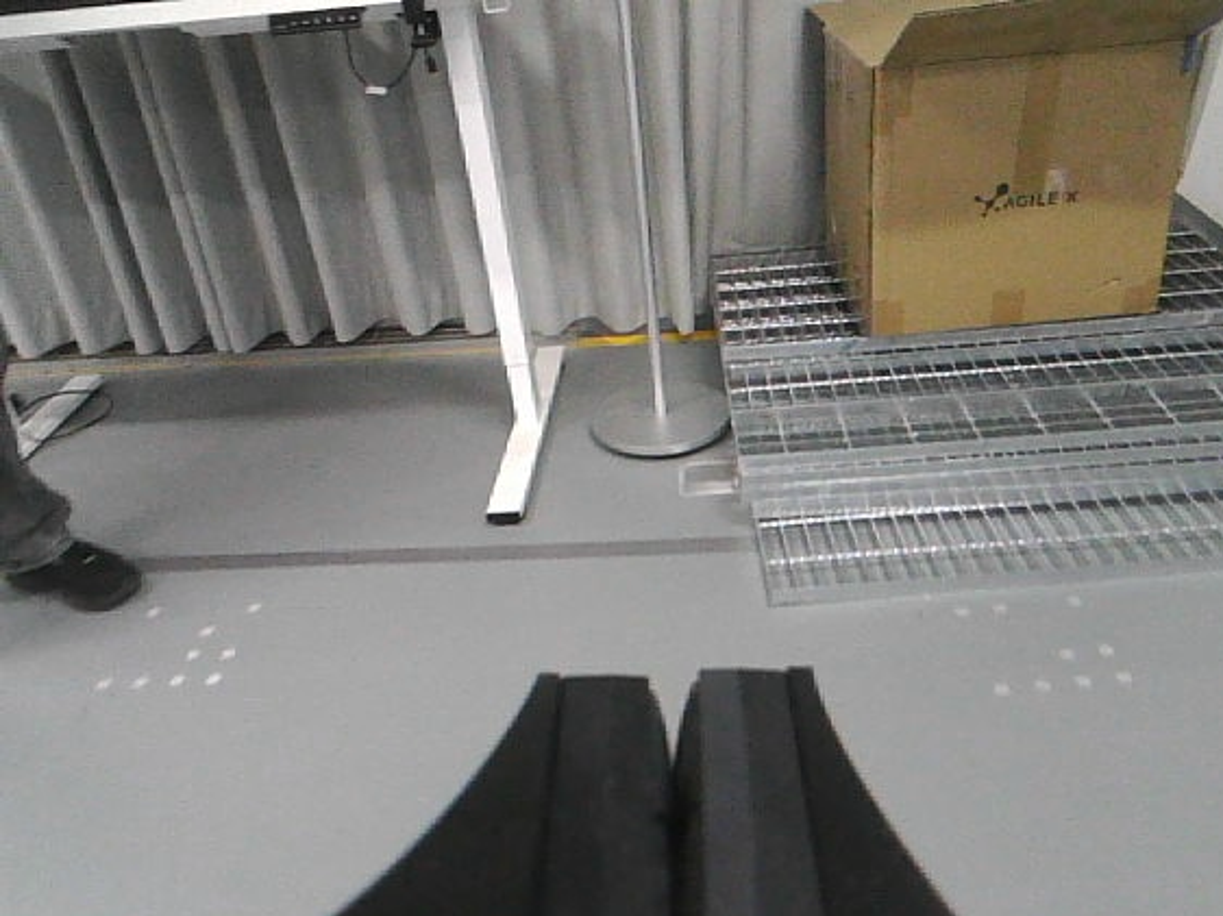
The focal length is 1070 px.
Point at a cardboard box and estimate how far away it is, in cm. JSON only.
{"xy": [1008, 131], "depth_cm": 162.3}
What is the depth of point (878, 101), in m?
1.596
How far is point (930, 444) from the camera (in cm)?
163.9
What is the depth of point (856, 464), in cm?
164.9
